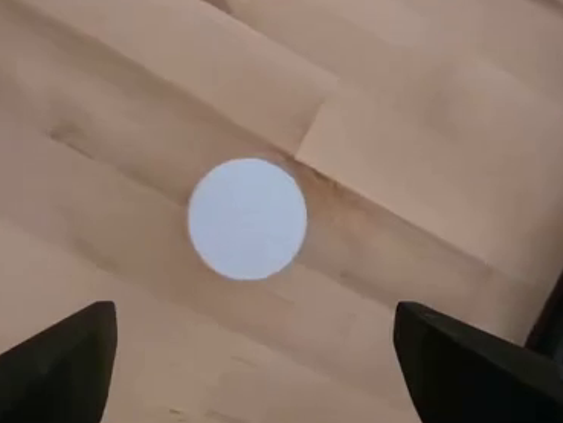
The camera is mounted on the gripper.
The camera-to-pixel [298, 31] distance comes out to 24.6 centimetres.
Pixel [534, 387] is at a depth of 7.2 centimetres.
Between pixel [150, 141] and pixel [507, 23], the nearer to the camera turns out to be pixel [150, 141].
